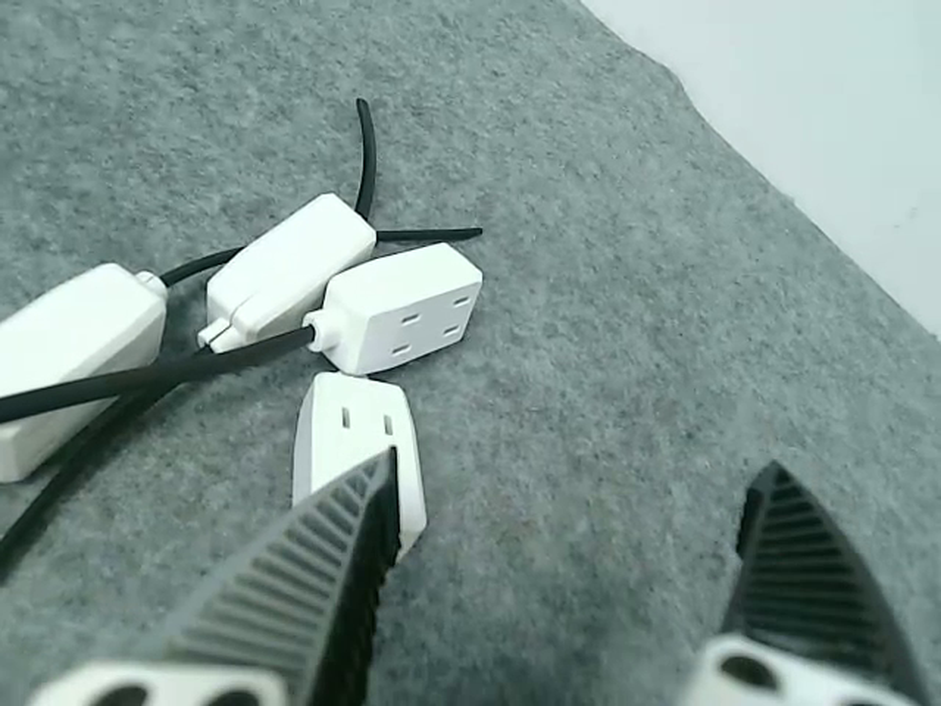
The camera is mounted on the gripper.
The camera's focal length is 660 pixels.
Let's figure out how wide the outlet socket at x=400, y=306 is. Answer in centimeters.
Roughly 3.2 centimeters.
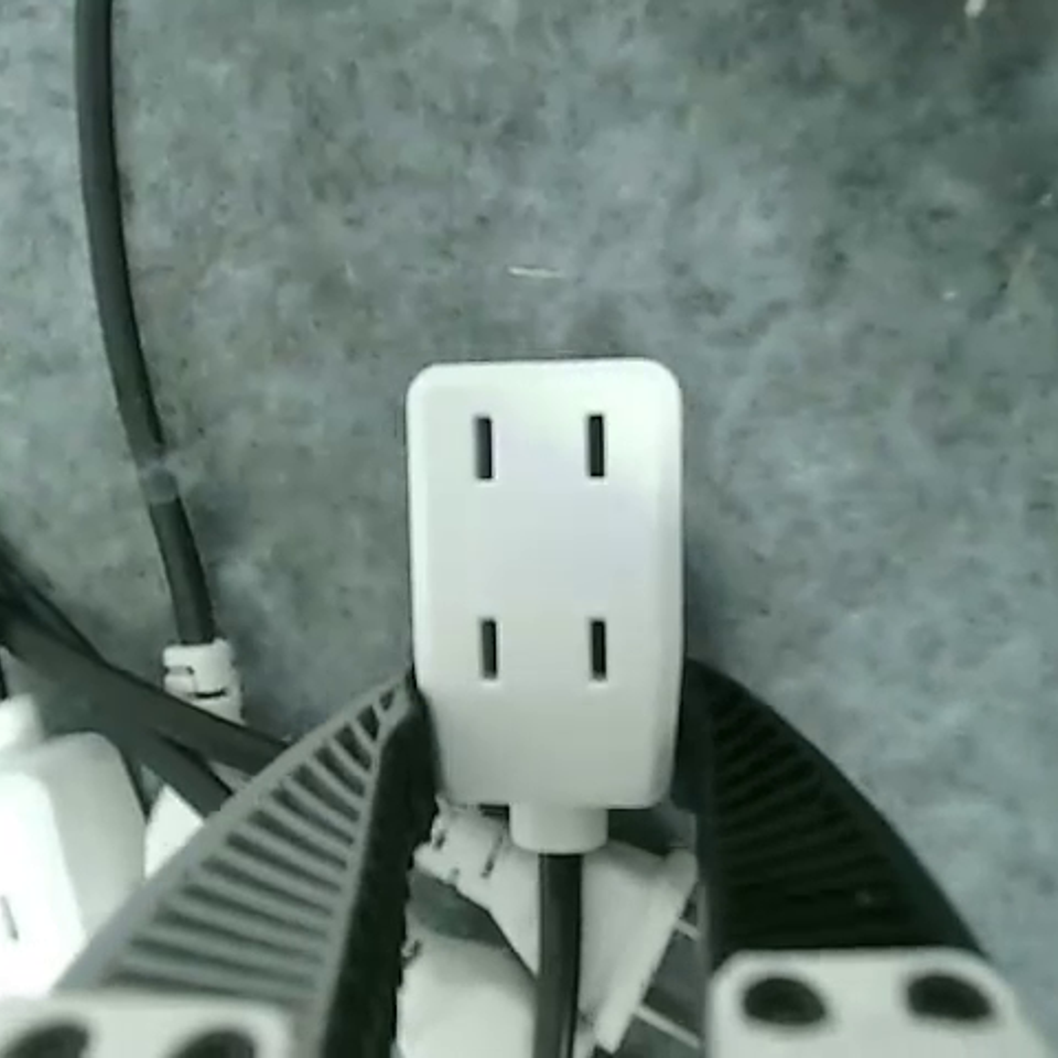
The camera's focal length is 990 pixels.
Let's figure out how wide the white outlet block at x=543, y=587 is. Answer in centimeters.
Roughly 3.0 centimeters.
